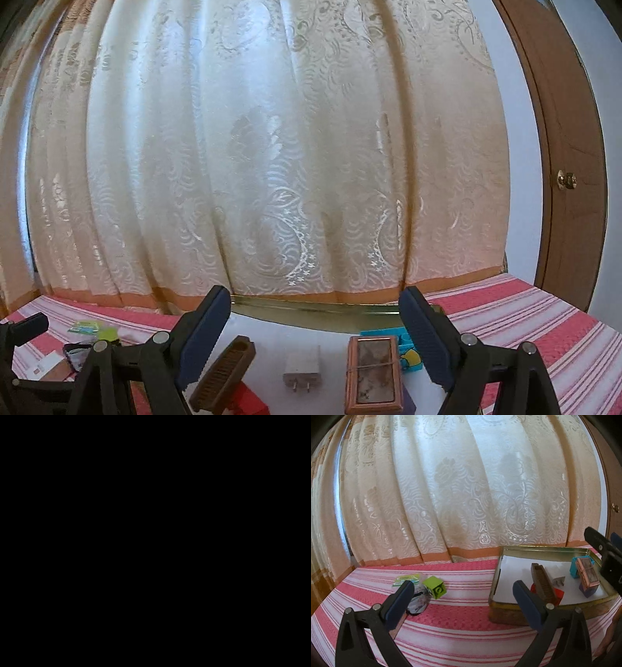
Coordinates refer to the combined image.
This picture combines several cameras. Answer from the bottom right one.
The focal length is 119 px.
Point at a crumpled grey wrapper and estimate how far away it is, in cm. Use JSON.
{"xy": [417, 603], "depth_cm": 18.9}
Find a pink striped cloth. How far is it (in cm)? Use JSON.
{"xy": [458, 610], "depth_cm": 19.5}
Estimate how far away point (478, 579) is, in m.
0.274
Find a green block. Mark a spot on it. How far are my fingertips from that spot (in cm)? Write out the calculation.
Where the fingertips would meet: at (462, 578), depth ~ 13.1 cm
Green block: at (435, 587), depth ~ 22.9 cm
Forward = object depth - fingertip depth = 22.9 - 13.1 = 9.8 cm
Right of the fingertips ~ -5.6 cm
Down from the fingertips ~ 4.8 cm
Straight-line distance = sqrt(forward**2 + right**2 + down**2) = sqrt(9.8**2 + (-5.6)**2 + 4.8**2) = 12.3 cm
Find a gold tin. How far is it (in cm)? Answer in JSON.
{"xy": [540, 548], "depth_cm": 27.2}
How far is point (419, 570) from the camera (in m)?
0.342
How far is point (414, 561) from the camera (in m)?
0.370
